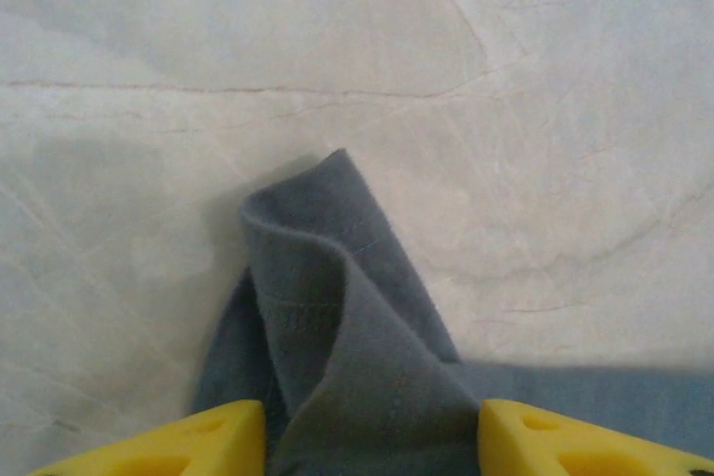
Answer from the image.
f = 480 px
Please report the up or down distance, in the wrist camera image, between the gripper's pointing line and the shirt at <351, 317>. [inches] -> 0.8 inches up
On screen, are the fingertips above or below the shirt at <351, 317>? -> below
